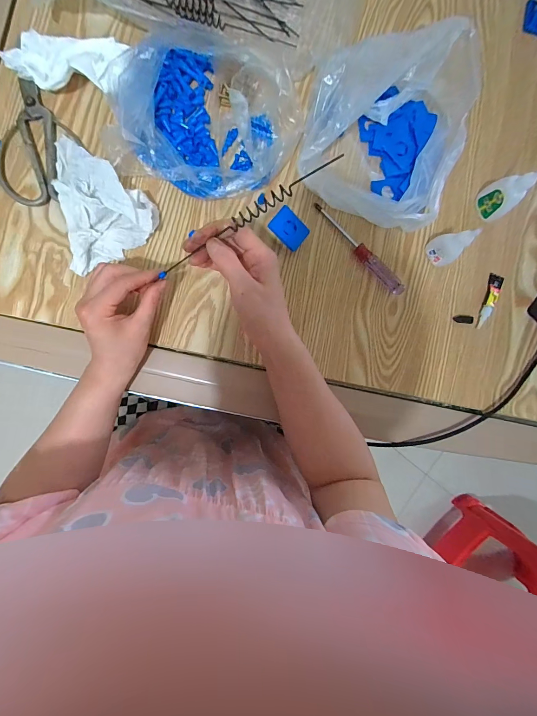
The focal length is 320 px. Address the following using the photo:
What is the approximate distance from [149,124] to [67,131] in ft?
0.330

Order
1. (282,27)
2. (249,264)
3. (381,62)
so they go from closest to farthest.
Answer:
(249,264) → (381,62) → (282,27)

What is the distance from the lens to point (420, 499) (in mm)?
1207

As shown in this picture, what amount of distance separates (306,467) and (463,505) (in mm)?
1283

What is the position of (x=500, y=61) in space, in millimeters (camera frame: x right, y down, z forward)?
(314, -403, 436)

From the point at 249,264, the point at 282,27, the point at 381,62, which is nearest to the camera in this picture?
the point at 249,264

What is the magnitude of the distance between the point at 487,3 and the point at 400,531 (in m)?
0.688

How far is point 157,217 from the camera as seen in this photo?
1.229 feet

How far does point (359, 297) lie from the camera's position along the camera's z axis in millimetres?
406

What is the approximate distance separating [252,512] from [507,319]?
1.344ft

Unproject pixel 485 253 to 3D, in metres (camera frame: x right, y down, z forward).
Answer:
(0.288, -0.139, 0.428)

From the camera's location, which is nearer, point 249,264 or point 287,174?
point 249,264

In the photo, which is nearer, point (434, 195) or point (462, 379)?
point (434, 195)

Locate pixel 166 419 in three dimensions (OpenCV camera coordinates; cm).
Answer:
(-18.1, 10.9, 56.9)

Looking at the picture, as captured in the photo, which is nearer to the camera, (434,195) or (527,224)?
(434,195)

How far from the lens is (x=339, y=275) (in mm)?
404

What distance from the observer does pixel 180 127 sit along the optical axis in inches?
14.83

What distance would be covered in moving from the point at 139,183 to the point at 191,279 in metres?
0.127

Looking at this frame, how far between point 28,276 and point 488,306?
55.9 centimetres

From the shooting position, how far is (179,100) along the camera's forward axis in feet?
1.247

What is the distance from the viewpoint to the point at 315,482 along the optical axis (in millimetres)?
367

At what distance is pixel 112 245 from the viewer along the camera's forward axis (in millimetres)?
369

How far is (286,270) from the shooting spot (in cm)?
39.8
